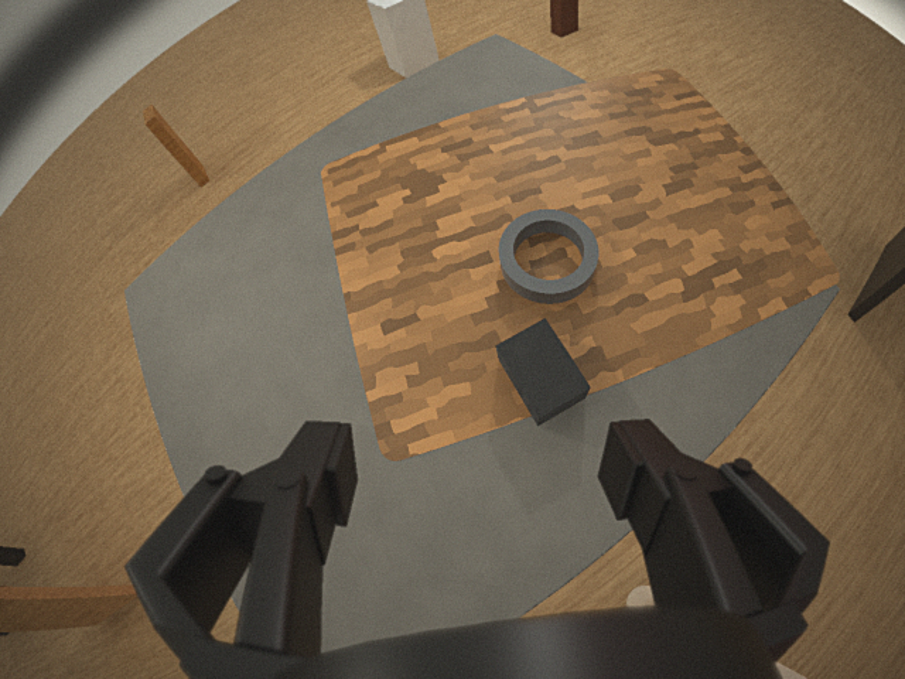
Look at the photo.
1. does the spot at x=410, y=504 fall within 250 millimetres of gripper tips
Write 1 for yes and 0 for no.
0
2. how far is the roll of tape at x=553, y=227 away from the gripper tips
415 millimetres.
3. how to center the jaws on the spot at x=400, y=592? left or right, up or down, how much
53 millimetres left, 298 millimetres down.
4. The block, relative to the gripper: left side or right side?
Right.
5. If the end effector travels 360 millimetres straight along where it's pointed, does it stop short of the spot at x=400, y=592? Write 1 for yes and 0 for no.
0
